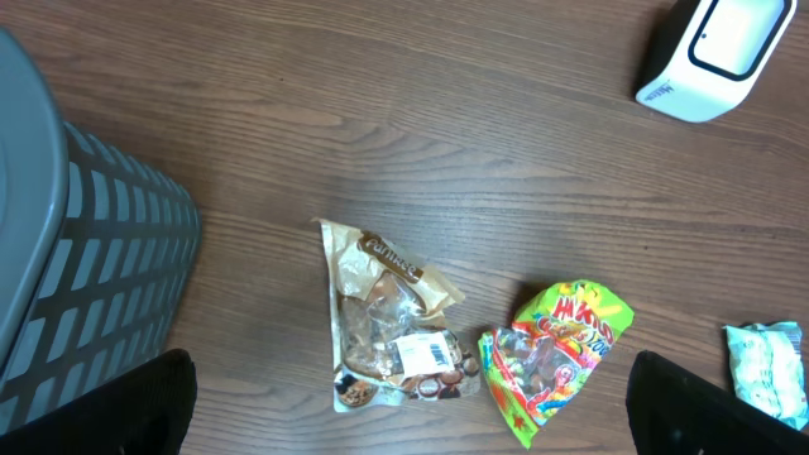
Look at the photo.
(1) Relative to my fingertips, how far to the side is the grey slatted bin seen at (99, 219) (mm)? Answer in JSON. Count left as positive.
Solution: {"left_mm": 158}
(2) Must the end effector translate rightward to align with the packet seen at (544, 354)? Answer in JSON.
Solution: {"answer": true}
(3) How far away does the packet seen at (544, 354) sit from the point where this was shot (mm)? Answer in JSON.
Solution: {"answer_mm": 400}
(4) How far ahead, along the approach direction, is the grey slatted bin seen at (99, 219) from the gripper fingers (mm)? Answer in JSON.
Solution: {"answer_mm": 119}
